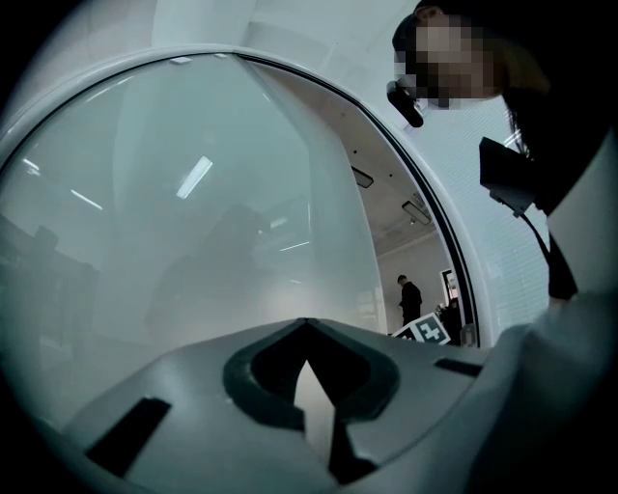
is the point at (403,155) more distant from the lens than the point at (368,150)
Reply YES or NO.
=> NO.
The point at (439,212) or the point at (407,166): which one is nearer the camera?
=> The point at (439,212).
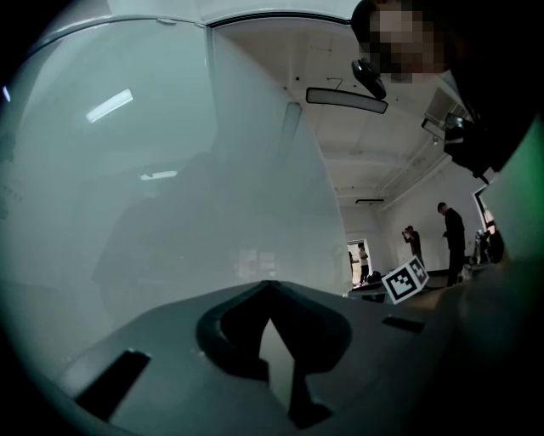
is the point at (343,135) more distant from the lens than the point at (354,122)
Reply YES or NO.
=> YES.
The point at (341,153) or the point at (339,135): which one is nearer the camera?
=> The point at (339,135).
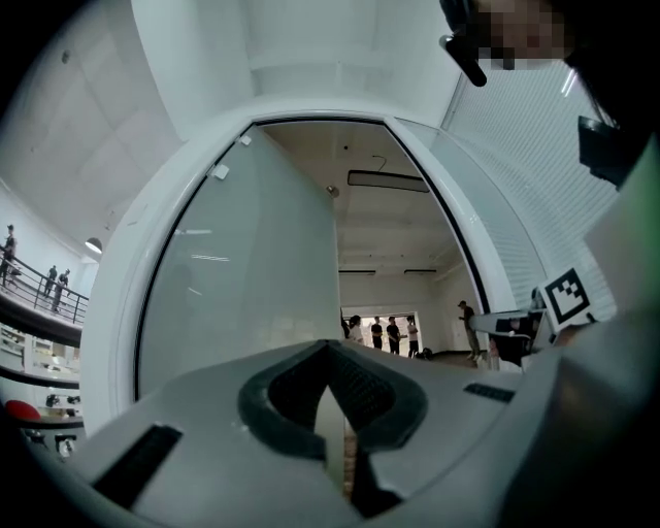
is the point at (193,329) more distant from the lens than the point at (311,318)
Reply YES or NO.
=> NO.
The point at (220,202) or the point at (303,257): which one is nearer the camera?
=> The point at (220,202).
